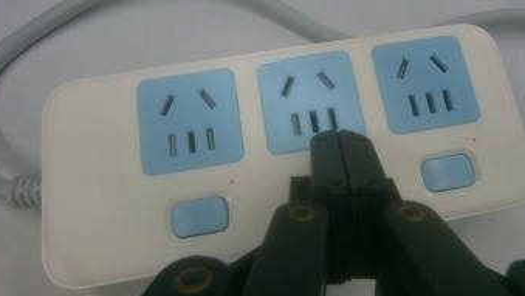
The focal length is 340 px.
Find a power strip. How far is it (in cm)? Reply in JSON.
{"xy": [290, 160], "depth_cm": 11.1}
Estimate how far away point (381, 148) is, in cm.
11.4
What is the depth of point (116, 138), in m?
0.111
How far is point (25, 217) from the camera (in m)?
0.132
